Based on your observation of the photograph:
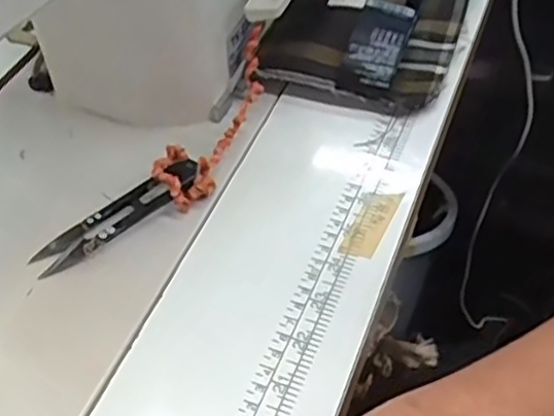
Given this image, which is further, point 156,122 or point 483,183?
point 483,183

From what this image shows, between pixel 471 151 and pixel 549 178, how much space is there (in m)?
0.238

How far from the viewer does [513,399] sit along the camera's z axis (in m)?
0.262

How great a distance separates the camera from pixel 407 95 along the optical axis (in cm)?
45.4

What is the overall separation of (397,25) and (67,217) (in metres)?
0.246

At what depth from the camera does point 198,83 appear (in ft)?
1.421

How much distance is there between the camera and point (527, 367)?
0.274 metres

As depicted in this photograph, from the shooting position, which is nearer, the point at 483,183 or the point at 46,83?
the point at 46,83

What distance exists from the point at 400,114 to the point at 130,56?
16.8 centimetres

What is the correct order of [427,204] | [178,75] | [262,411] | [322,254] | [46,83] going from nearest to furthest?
[262,411], [322,254], [178,75], [46,83], [427,204]

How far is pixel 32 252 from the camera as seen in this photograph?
0.384m

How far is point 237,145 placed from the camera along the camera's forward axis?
433 millimetres

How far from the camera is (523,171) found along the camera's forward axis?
110.0 cm

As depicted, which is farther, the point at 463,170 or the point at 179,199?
the point at 463,170

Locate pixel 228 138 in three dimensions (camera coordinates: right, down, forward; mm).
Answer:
(-29, -42, 424)

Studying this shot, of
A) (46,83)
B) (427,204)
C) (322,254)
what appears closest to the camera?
(322,254)

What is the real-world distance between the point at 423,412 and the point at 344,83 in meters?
0.252

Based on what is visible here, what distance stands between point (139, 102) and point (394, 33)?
0.172 meters

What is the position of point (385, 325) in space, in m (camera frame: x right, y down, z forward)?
(0.085, 0.092, 0.536)

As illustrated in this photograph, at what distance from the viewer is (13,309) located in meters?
0.361

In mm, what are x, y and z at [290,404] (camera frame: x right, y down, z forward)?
(6, 91, 320)

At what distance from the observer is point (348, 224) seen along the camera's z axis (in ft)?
1.275
